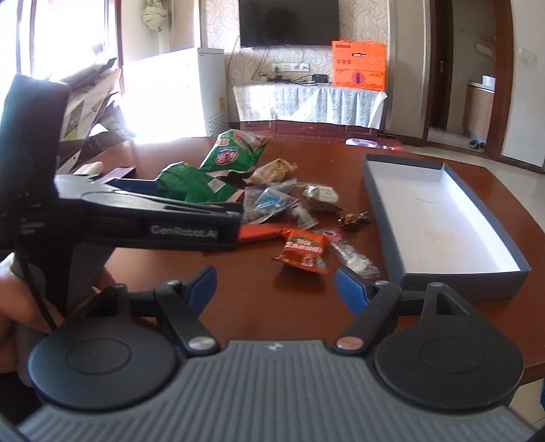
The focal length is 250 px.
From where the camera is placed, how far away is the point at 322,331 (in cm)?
19.4

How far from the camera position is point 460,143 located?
232.8cm

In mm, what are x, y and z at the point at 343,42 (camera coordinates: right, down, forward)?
(484, -1210, 1500)

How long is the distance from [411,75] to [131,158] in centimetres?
224.4

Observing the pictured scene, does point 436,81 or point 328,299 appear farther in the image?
point 436,81

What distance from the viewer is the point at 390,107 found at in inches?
78.76

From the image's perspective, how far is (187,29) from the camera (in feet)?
6.697

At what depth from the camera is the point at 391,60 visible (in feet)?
5.807

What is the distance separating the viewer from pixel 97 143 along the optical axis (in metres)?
1.076

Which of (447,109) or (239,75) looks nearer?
(239,75)

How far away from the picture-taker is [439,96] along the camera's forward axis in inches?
109.07

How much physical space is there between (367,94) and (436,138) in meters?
1.346

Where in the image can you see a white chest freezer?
(211, 92)

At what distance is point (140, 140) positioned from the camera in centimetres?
76.9

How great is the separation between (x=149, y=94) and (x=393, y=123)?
2235mm

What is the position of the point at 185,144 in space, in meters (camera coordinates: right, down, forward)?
(-0.264, -0.183, 0.673)

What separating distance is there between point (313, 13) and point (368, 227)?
222.4 centimetres

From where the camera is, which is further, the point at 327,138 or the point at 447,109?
the point at 447,109
